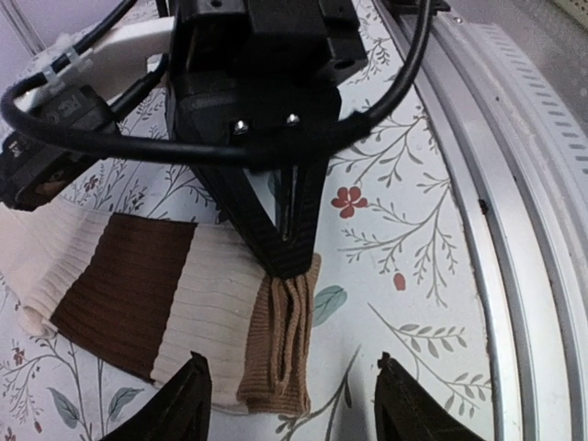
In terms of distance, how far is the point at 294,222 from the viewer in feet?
0.43

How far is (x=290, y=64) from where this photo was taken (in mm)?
105

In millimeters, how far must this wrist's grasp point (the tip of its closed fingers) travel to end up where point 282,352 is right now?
22

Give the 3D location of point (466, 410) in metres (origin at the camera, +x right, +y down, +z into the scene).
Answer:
(0.072, 0.080, 0.098)

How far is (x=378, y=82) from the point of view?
0.676 feet

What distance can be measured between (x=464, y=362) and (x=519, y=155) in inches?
5.05

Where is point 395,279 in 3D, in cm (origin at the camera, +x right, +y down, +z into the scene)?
(4.7, 2.8, 13.3)

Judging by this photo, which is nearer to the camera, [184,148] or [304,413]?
[184,148]

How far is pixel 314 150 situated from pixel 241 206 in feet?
0.18

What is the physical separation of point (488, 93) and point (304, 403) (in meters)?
0.23

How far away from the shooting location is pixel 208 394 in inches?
3.58

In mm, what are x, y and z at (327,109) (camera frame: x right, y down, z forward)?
(15, -43, 121)

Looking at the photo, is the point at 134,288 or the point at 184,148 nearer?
the point at 184,148

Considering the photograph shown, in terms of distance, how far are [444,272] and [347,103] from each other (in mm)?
126

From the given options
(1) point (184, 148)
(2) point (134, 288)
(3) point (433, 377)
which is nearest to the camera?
(1) point (184, 148)

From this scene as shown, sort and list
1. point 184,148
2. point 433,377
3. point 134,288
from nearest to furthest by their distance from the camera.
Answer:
point 184,148, point 433,377, point 134,288

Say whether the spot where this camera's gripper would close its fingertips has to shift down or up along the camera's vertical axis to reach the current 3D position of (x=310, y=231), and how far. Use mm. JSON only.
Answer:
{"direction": "up", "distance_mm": 46}

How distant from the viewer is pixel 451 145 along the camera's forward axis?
167mm

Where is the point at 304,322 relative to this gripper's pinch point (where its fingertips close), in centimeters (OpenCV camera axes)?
(0.5, -0.9, 2.9)

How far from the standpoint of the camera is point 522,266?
12.4cm

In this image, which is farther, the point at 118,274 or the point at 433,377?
the point at 118,274

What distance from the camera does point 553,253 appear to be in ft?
0.40

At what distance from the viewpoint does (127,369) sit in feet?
0.41

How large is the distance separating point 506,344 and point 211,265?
141 mm

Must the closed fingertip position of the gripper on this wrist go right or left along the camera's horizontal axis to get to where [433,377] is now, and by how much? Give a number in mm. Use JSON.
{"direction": "right", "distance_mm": 58}

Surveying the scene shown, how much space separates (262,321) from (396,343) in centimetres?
5.7

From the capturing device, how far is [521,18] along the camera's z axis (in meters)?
0.25
